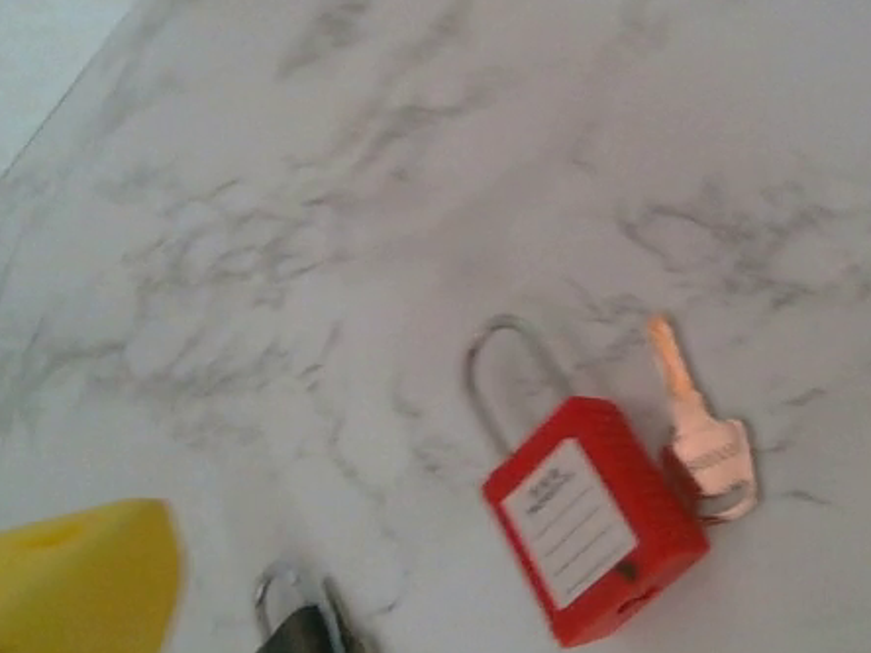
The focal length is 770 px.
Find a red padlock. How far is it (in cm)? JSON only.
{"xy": [595, 522], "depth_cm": 17.8}
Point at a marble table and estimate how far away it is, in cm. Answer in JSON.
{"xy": [734, 4], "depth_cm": 21.0}
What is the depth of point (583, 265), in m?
0.223
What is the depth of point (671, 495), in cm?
18.4
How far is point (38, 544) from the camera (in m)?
0.079
